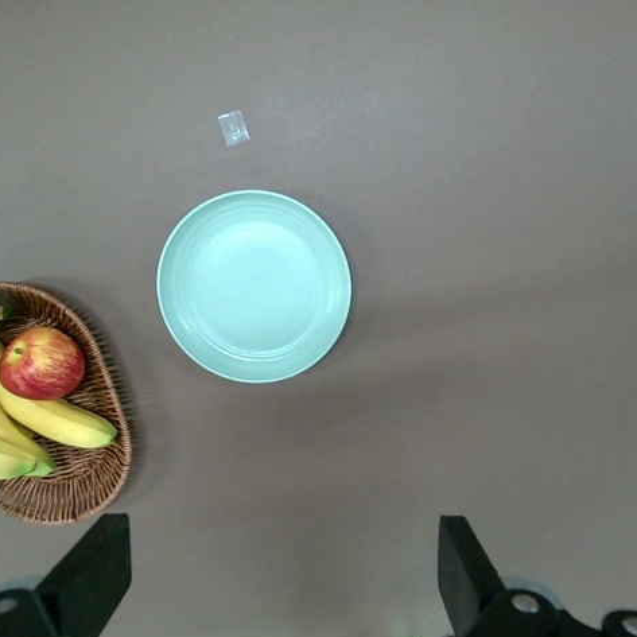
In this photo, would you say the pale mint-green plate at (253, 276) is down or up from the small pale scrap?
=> down
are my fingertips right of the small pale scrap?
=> Yes
